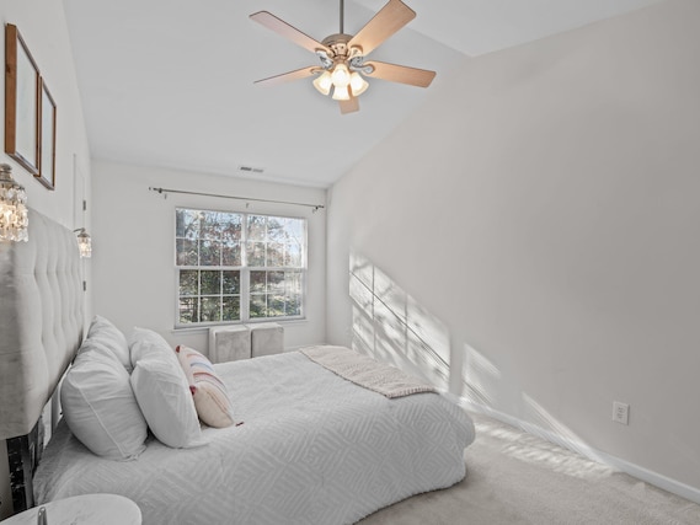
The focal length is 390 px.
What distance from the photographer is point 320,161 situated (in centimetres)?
466

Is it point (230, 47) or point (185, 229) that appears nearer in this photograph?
point (230, 47)

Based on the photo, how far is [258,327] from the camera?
15.2 ft

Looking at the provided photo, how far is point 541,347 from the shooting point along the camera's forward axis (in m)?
2.80

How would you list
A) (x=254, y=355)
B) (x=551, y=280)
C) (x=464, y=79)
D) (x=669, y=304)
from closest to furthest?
(x=669, y=304), (x=551, y=280), (x=464, y=79), (x=254, y=355)

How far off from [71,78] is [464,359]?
363 centimetres

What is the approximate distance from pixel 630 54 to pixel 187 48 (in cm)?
289

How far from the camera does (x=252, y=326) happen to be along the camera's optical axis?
15.4 ft

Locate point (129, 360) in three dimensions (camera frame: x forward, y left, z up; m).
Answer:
(2.20, 1.23, -0.55)

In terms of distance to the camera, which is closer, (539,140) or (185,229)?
(539,140)

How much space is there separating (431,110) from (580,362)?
2503 millimetres

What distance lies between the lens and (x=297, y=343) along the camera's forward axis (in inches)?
207

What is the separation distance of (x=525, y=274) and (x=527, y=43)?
169 centimetres

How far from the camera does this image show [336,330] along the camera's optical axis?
5.26 meters

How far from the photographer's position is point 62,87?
2326mm

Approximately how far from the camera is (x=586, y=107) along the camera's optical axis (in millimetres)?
2546

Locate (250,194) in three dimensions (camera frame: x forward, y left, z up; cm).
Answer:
(491, 124, 85)

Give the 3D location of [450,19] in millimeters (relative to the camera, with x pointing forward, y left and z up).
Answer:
(2641, -681, 1643)

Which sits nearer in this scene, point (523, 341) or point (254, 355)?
point (523, 341)

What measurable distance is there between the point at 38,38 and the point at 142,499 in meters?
1.99

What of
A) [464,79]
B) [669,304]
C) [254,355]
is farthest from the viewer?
[254,355]

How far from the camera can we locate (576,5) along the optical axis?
91.9 inches

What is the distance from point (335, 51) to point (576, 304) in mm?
2170
